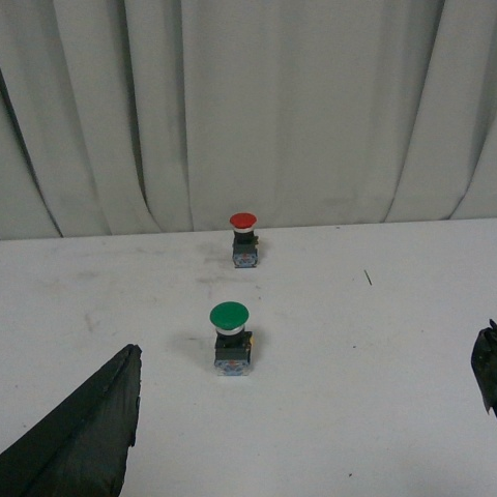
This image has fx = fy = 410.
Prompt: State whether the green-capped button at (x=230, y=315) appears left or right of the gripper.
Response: Pretty sure it's left.

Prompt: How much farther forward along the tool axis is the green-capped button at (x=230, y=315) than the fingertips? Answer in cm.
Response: 24.2 centimetres along the approach axis.

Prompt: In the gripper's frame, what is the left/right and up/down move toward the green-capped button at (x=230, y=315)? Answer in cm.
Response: It's 3.7 centimetres to the left and 18.3 centimetres down in the gripper's frame.

